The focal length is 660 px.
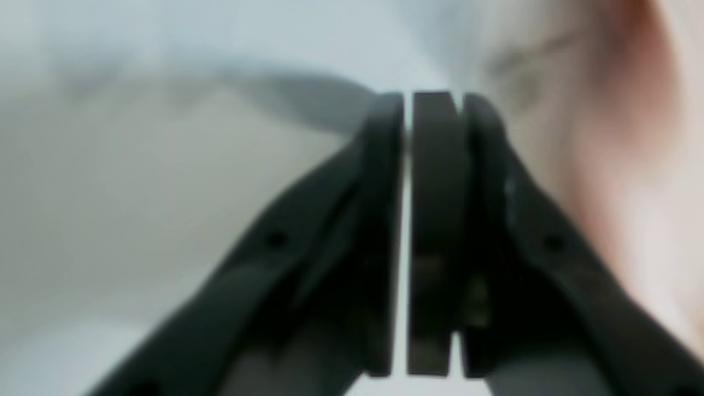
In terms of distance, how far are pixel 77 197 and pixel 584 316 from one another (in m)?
0.074

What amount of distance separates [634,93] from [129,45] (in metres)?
0.097

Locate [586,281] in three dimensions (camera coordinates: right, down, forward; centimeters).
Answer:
(2.8, 1.0, 7.5)

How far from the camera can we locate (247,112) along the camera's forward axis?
0.350 feet

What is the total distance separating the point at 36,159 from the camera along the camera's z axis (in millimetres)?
99

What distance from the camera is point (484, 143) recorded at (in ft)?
0.320

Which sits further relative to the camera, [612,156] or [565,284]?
[612,156]

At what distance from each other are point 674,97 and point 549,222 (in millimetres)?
70

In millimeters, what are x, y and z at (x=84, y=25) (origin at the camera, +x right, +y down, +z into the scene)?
(-37, -24, 97)

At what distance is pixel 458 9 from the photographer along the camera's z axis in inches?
4.50

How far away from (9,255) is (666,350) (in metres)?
0.090

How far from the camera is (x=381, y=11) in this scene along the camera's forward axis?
110 mm

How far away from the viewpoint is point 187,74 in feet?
0.337

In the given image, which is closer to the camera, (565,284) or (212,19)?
(565,284)

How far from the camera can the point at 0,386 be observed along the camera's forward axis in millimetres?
105

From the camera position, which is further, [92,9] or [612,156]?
[612,156]

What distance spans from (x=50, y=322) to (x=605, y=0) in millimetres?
113

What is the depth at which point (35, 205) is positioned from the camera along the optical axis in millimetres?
101

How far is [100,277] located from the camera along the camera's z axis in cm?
10.6

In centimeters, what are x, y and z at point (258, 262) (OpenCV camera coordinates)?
(-1.1, 0.8, 8.2)

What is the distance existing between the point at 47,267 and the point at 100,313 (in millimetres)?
11
